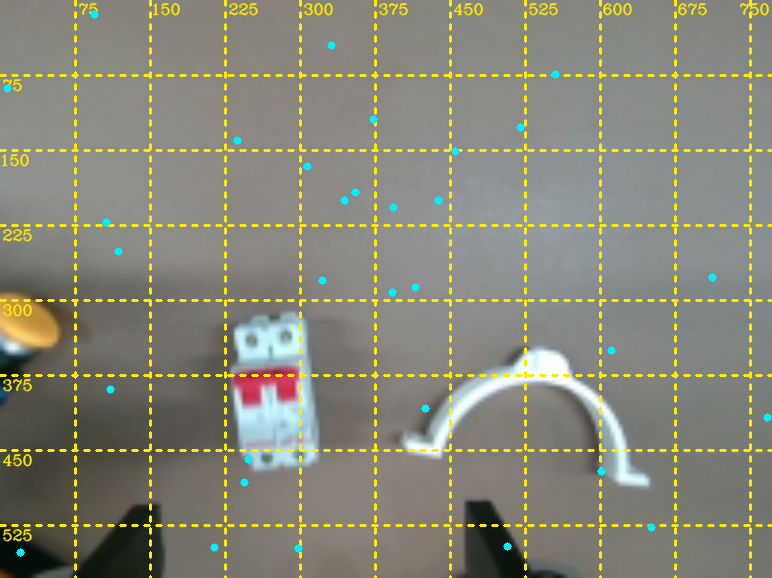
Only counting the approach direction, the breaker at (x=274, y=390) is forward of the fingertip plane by 82 mm.
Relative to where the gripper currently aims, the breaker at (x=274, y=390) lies 23 mm left and 19 mm up.
